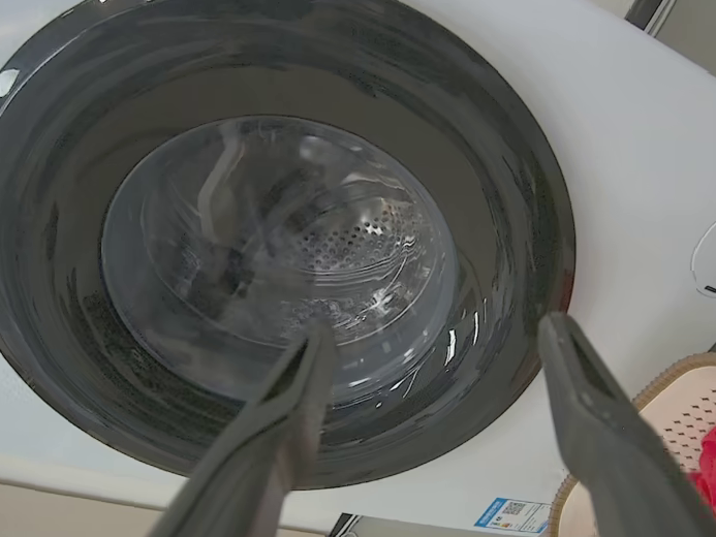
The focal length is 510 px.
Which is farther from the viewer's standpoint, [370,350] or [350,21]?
[370,350]

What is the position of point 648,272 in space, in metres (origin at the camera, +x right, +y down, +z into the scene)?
(0.259, 0.005, 0.424)

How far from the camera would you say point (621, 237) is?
15.94 inches

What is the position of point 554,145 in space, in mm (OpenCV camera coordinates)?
(146, -91, 361)

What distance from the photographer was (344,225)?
0.466 metres

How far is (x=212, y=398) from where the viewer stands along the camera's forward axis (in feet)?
1.731

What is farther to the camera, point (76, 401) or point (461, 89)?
point (76, 401)

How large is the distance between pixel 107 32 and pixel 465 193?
250mm

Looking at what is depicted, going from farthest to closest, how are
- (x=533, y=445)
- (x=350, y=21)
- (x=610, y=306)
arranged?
(x=533, y=445) > (x=610, y=306) > (x=350, y=21)

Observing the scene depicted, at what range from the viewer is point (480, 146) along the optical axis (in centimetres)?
34.8

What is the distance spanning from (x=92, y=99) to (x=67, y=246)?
12.9 cm

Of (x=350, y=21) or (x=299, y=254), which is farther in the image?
(x=299, y=254)

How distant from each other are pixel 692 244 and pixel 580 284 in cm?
10.3

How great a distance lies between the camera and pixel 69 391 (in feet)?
1.584

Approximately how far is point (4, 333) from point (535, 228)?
43.0 cm

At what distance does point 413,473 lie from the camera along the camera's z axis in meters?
0.594

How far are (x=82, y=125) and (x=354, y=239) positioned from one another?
223 mm

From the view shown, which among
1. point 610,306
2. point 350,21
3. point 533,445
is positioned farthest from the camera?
point 533,445

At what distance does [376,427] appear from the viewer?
52.8 centimetres

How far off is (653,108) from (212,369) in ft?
1.493

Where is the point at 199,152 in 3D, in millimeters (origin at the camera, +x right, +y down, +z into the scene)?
(-120, -90, 415)

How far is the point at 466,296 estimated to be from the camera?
0.440 m

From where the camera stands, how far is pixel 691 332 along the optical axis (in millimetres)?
462
